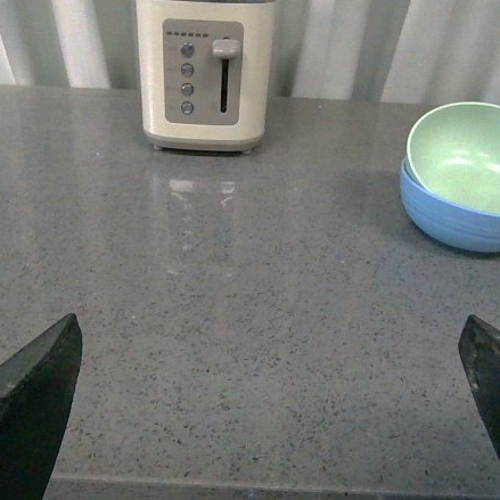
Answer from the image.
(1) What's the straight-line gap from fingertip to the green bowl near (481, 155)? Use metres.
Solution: 0.435 metres
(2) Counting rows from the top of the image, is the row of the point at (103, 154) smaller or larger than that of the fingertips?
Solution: Smaller
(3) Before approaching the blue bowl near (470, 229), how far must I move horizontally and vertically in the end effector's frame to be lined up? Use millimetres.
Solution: 189 millimetres to the right; 107 millimetres down
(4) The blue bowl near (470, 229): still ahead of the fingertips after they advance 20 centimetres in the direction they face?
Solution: Yep
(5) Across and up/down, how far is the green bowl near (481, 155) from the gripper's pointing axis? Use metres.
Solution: 0.246 metres to the right; 0.085 metres down
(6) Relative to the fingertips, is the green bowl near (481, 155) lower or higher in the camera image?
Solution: Higher
